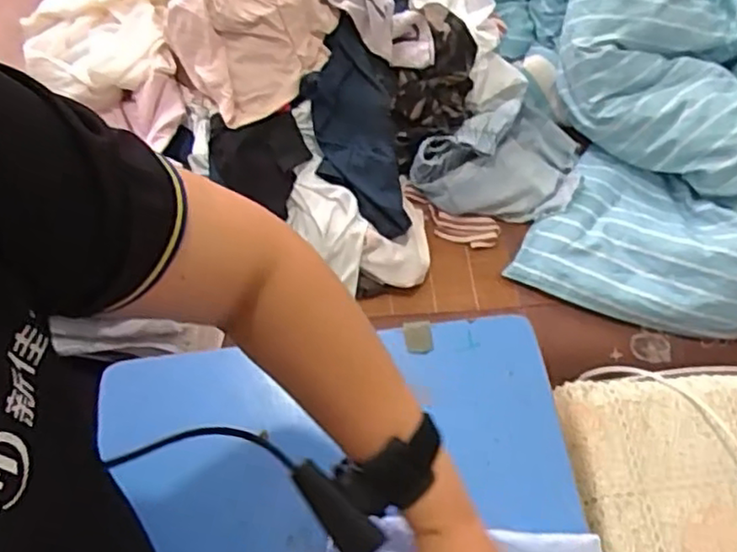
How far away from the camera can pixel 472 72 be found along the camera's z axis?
3.561ft

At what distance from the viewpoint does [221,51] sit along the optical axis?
1023 millimetres

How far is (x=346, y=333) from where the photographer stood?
37.0 centimetres

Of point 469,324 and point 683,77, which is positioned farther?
point 683,77

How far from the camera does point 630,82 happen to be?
102.8 centimetres

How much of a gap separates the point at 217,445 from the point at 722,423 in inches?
17.83

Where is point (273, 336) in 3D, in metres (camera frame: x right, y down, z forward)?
(-0.052, 0.033, 0.367)

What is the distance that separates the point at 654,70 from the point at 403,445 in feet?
2.89

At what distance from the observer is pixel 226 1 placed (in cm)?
100.0

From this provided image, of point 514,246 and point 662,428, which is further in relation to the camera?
point 514,246

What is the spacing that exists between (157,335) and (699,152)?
0.79 m

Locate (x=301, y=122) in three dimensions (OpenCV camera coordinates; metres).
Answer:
(-0.105, -0.240, 1.046)

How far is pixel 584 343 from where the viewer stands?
3.417 feet

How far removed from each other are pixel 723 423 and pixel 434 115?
62.5 centimetres

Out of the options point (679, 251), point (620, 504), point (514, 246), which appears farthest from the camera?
point (514, 246)

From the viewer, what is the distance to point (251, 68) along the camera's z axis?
102.6 centimetres

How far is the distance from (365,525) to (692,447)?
35.3 centimetres

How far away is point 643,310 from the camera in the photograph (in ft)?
3.24

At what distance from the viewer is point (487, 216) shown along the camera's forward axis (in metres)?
1.08

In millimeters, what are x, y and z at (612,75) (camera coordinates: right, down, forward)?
(369, -304, 1017)

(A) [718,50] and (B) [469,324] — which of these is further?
(A) [718,50]

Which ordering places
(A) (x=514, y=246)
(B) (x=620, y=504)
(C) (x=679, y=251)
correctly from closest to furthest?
(B) (x=620, y=504), (C) (x=679, y=251), (A) (x=514, y=246)

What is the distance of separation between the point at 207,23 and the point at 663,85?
70.4 cm
